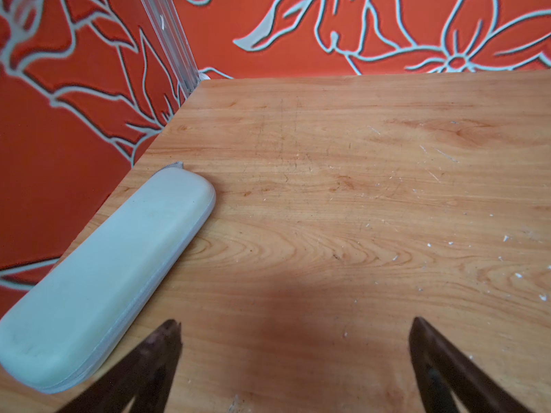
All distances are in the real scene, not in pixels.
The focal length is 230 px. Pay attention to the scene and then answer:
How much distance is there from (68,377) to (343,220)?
0.736 ft

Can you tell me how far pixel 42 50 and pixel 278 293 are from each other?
34.8 cm

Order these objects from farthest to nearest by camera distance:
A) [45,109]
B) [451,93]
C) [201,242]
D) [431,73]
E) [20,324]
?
[431,73] → [451,93] → [45,109] → [201,242] → [20,324]

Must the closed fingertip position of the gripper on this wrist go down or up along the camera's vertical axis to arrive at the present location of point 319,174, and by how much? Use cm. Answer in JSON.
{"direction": "up", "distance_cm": 8.4}

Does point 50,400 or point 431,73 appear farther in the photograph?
point 431,73

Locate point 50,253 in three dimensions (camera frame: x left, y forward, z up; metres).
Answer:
(0.253, 0.279, -0.050)

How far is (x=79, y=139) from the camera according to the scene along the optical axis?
302 millimetres

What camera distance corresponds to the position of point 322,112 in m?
0.344

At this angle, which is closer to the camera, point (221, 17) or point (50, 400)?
point (50, 400)

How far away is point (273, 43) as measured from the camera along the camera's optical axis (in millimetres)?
390

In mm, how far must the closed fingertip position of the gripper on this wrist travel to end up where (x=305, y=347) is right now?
90

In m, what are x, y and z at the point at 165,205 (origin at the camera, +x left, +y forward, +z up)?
(0.100, 0.219, 0.001)

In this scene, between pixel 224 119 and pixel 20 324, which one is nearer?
pixel 20 324

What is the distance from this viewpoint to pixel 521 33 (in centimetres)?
30.6

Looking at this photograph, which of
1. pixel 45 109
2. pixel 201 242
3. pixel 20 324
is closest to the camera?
pixel 20 324

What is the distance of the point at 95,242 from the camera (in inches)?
8.16

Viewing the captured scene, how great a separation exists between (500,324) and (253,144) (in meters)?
0.297

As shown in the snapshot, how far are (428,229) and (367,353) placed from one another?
0.117 m

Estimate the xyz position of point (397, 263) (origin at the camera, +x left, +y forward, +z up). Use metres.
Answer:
(-0.105, 0.193, -0.045)

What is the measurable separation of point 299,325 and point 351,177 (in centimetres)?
15.7

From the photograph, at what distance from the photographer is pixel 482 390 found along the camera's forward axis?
61 mm

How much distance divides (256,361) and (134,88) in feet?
1.300

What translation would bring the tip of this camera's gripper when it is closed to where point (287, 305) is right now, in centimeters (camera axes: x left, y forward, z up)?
(-0.5, 9.3, -2.7)

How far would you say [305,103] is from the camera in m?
0.368

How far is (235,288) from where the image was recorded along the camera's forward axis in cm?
20.5

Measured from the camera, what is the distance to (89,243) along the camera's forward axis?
0.683 feet

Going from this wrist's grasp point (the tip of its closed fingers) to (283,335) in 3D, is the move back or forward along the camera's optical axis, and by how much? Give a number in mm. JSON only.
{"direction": "forward", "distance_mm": 81}
